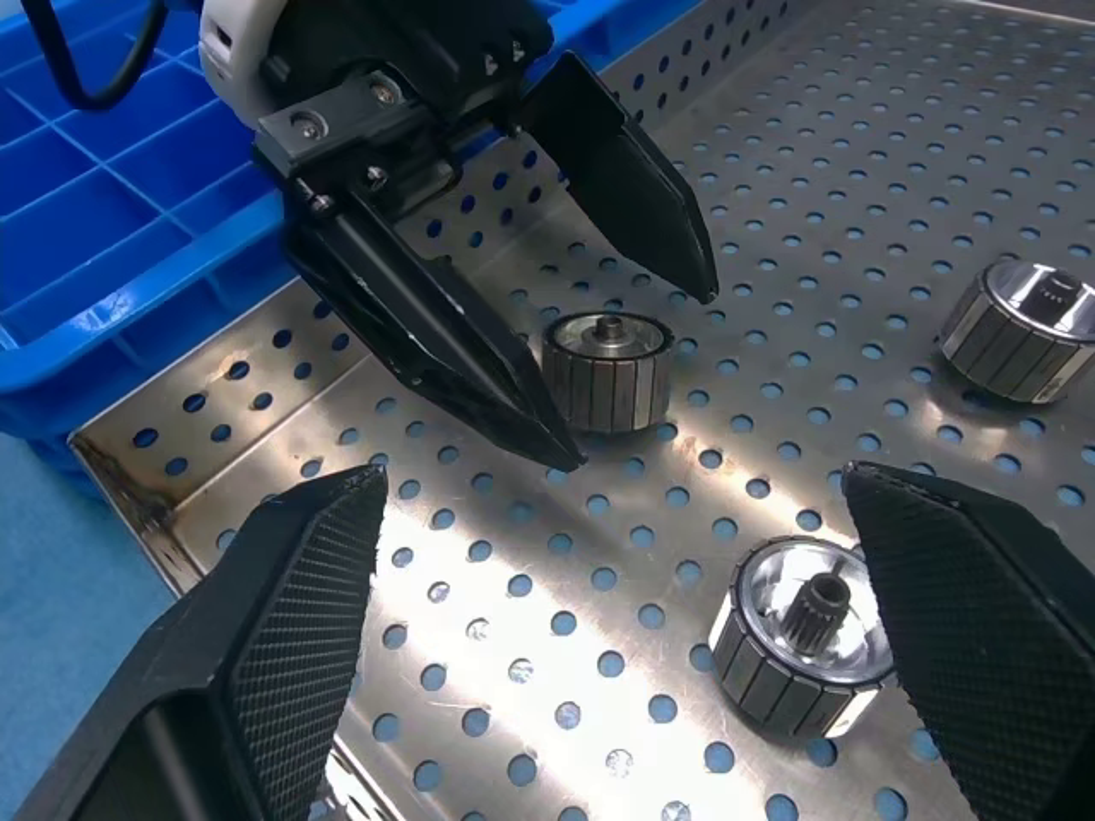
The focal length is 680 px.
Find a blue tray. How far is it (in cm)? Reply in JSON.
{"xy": [161, 187], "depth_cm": 26.8}
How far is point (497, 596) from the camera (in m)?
0.181
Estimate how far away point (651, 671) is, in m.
0.166
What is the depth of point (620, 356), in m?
0.183
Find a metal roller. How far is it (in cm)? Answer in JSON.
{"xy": [606, 360], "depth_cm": 18.0}
